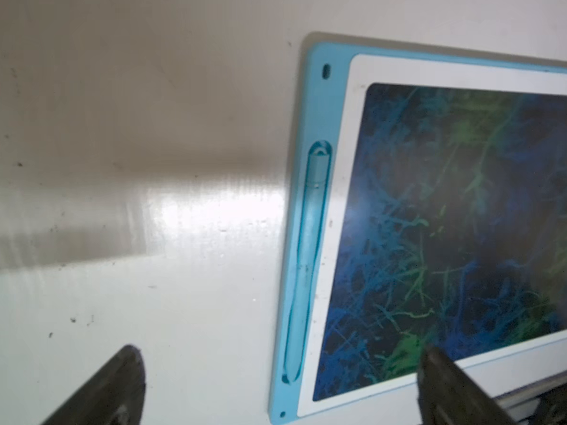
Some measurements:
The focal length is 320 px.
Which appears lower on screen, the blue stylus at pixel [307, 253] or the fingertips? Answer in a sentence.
In the picture, the fingertips appear lower than the blue stylus at pixel [307, 253].
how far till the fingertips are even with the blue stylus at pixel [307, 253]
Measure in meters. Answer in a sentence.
The remaining forward travel before the fingers are even with the blue stylus at pixel [307, 253] is 0.049 meters.
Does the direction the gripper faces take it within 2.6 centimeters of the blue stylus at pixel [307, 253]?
yes
